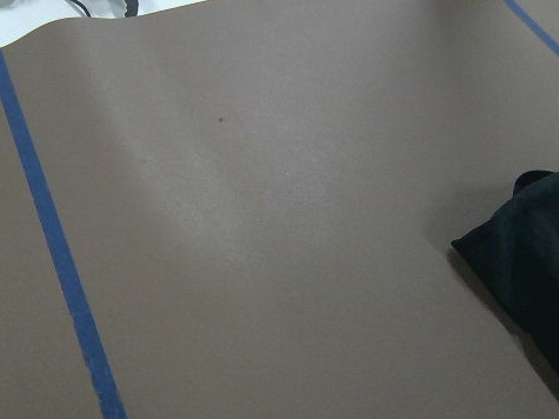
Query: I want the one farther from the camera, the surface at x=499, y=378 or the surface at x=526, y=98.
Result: surface at x=526, y=98
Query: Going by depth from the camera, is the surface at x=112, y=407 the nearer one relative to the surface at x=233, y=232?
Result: Yes.
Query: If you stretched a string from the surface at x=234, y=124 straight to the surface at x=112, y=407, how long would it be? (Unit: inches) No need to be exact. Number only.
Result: 7
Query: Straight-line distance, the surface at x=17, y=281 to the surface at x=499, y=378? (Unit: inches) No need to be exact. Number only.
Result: 10
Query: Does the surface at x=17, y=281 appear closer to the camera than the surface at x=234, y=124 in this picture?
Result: Yes.
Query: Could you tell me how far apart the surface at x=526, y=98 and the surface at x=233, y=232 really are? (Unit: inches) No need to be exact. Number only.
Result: 10
